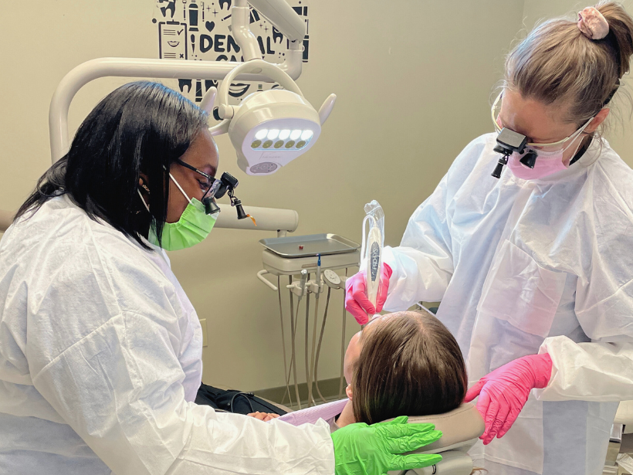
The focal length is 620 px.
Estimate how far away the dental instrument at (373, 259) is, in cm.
132.4
